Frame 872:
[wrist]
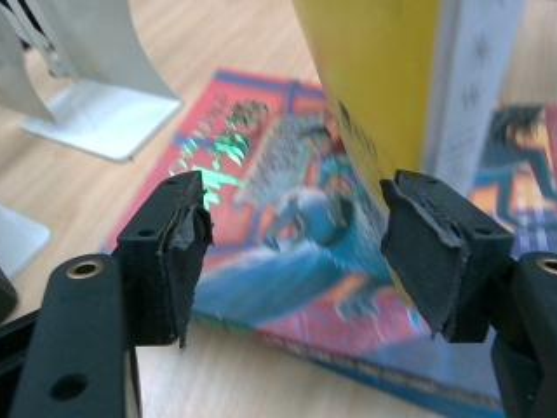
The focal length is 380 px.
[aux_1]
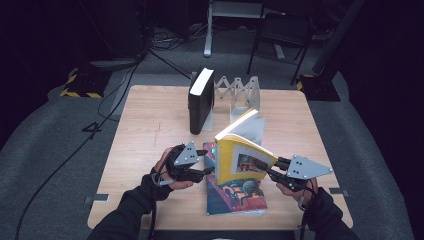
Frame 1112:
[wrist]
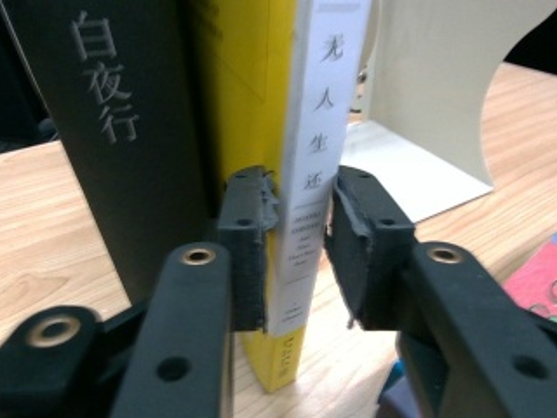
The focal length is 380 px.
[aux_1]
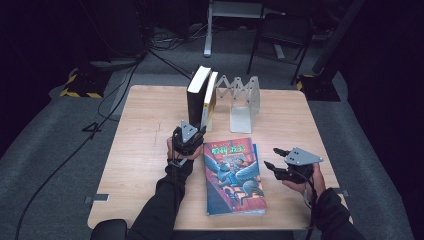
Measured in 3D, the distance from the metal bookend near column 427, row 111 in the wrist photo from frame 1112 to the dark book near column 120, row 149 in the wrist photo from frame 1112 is 9.9 in.
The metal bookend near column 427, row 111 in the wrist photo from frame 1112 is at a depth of 11.5 in.
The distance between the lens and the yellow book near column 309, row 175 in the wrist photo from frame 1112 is 3.5 in.
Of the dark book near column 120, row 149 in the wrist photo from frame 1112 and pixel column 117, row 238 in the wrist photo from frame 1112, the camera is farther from pixel column 117, row 238 in the wrist photo from frame 1112.
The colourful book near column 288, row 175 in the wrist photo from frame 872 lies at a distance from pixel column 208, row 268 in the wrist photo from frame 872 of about 2.6 in.
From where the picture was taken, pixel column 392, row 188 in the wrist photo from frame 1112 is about 10.4 in away.
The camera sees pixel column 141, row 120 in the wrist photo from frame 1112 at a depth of 4.2 in.
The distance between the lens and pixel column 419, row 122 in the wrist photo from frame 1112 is 11.9 in.
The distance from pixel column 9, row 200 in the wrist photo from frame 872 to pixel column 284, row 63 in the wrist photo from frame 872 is 10.6 in.
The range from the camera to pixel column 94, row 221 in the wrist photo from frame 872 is 10.4 in.
